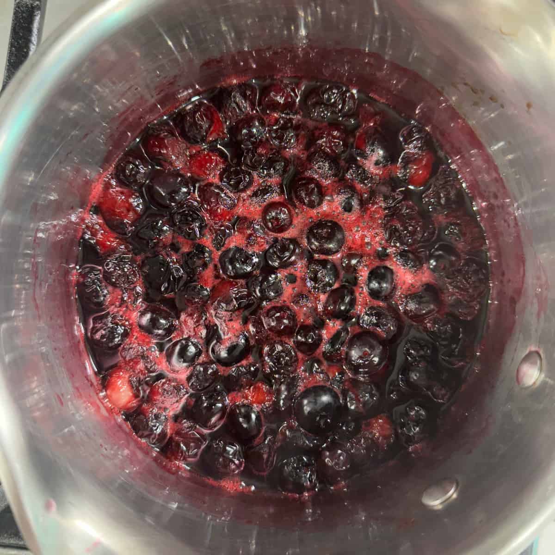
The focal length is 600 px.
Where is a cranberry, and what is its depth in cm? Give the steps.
Location: (120, 208)
Edges: (110, 185), (130, 233)
Size in the image = √((130 - 110)² + (233 - 185)²) = 52 px
Physical size ≈ 1.8 cm
Distance = focal length · physical size / size in the image = 600 · 1.8 / 52 = 20.8 cm
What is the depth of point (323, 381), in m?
0.20
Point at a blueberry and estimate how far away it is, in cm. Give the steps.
Location: (318, 410)
Edges: (315, 435), (321, 385)
Size in the image = √((321 - 315)² + (435 - 385)²) = 50 px
Physical size ≈ 1.7 cm
Distance = focal length · physical size / size in the image = 600 · 1.7 / 50 = 20.4 cm
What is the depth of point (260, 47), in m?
0.20
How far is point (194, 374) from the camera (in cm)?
20.3
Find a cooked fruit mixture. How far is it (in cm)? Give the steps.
Location: (282, 283)
Edges: (188, 469), (373, 100)
Size in the image = √((373 - 188)² + (469 - 100)²) = 413 px
Physical size ≈ 14.0 cm
Distance = focal length · physical size / size in the image = 600 · 14.0 / 413 = 20.3 cm
